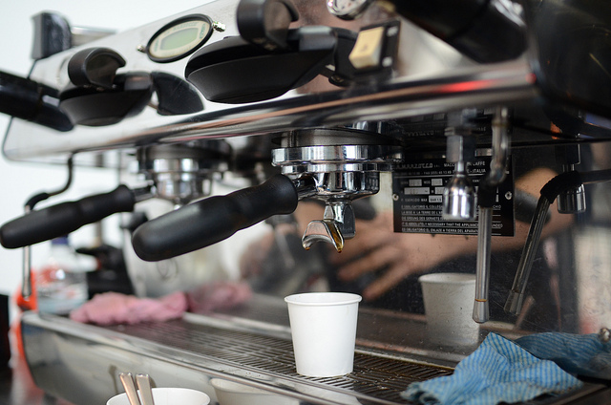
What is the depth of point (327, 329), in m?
0.576
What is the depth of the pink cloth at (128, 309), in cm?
89.9
